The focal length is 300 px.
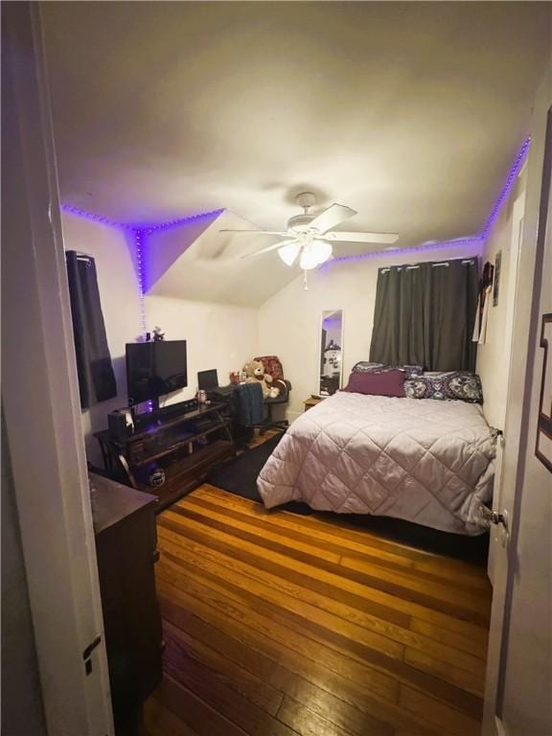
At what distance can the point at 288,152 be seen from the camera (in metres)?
1.58

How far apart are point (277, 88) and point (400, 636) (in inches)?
96.6

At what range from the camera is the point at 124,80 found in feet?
3.62

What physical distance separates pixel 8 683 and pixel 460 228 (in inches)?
146

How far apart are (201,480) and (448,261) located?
3523 mm

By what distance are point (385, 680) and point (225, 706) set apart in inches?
25.7

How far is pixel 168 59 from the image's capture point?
103 cm

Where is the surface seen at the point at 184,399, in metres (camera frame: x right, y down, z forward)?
(-1.03, 0.35, 3.34)

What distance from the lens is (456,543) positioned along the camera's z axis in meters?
1.88

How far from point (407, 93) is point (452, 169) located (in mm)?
774

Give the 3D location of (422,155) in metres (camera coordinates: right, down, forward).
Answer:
(0.80, -1.17, 1.62)

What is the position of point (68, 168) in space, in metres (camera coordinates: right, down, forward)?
(-1.15, -1.11, 1.64)

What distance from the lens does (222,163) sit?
1.66m

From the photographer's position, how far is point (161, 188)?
6.36 feet

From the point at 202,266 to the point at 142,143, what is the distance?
55.2 inches

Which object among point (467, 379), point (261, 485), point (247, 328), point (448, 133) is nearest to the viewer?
point (448, 133)

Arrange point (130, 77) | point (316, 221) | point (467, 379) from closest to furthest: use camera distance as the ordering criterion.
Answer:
point (130, 77), point (316, 221), point (467, 379)

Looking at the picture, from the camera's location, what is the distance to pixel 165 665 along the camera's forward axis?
130 cm

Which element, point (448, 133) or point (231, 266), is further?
point (231, 266)

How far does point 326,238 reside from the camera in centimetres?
212

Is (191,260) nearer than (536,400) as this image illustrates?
No

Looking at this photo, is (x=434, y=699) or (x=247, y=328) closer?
(x=434, y=699)

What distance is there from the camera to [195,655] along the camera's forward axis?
1325mm
